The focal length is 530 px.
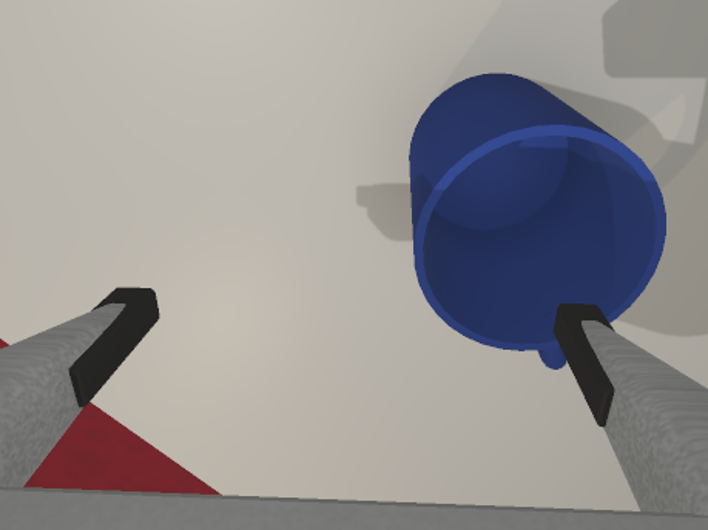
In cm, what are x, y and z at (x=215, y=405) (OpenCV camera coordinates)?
(-8.7, 9.0, 34.0)

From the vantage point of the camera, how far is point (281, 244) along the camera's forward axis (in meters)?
0.283

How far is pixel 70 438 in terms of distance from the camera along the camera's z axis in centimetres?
153.5

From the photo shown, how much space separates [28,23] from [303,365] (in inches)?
8.43

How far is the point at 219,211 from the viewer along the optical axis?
0.277 metres

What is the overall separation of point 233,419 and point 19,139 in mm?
197

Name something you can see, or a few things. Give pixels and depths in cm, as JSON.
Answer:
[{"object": "mug", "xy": [526, 214], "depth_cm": 25.9}]

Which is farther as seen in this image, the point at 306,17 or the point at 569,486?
the point at 569,486

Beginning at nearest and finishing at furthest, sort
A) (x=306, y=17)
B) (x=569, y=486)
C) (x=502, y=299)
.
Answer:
(x=502, y=299)
(x=306, y=17)
(x=569, y=486)

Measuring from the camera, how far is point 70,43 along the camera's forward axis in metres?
0.245

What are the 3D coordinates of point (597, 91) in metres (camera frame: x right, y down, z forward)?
(0.111, -0.079, 0.234)

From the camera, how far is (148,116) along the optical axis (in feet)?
0.843

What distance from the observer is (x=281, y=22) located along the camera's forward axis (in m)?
0.233

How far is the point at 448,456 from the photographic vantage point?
34.7 centimetres

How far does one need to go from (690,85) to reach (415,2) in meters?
0.129

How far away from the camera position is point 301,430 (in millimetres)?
345

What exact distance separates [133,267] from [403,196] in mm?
152
